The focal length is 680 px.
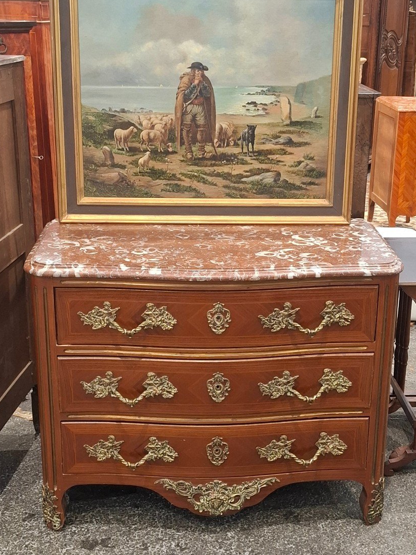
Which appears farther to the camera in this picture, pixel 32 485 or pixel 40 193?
pixel 40 193

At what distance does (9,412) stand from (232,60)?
5.18 feet

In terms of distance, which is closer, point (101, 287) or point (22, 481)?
point (101, 287)

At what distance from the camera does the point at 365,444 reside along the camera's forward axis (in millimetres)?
2375

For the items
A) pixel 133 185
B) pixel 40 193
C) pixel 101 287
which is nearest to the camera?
pixel 101 287

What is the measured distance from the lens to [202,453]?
7.61 feet

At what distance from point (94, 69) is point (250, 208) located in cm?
75

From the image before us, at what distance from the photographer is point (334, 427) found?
2347mm

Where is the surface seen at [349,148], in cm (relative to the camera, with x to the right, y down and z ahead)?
(52, -47, 247)

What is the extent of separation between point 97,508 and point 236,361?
0.84 m

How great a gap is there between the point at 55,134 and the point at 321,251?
104cm

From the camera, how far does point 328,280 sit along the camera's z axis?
7.08ft

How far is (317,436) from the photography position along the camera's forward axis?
235cm

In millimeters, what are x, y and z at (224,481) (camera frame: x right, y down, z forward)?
(57, 710, 2363)

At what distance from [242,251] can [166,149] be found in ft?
1.70

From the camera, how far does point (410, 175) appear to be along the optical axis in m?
5.33

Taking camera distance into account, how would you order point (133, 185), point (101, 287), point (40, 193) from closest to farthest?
point (101, 287)
point (133, 185)
point (40, 193)

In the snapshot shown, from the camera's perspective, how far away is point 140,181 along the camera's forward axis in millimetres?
2518

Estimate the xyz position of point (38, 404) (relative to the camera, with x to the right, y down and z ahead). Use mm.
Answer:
(-731, 548, 2921)

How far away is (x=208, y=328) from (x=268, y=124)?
81 centimetres

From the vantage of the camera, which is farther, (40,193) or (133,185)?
(40,193)

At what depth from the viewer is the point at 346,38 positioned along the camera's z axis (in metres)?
2.37

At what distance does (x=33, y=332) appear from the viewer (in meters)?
2.86
